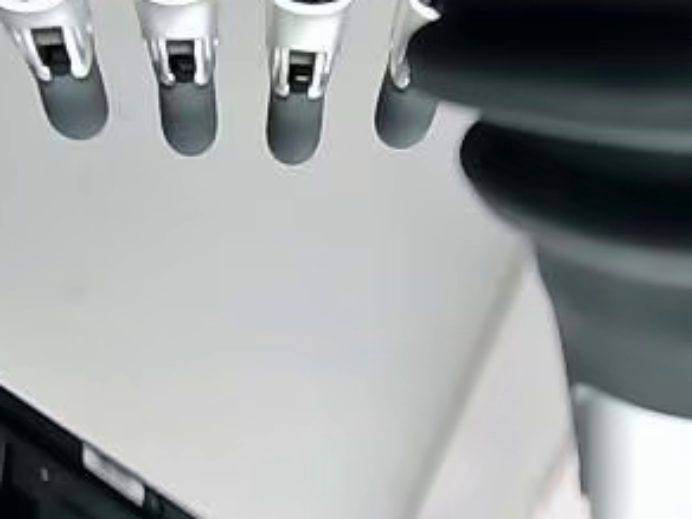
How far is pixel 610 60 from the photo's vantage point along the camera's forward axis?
5.5cm

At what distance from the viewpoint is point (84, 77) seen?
0.180 metres

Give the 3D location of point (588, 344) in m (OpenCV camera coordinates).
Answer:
(0.023, 0.008, 0.070)

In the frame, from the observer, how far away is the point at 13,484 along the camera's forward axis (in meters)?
0.528

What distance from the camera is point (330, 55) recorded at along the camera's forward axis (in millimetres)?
170

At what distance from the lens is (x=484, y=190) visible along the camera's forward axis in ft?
0.261

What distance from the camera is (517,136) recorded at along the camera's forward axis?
73 millimetres

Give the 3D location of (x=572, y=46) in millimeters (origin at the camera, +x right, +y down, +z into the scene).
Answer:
(17, -16, 58)

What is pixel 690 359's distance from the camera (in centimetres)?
6.3

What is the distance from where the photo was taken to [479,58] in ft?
0.213

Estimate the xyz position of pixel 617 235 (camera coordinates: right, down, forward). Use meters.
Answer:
(0.022, -0.002, 0.062)

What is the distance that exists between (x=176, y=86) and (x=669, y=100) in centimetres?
15.8

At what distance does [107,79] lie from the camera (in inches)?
15.85
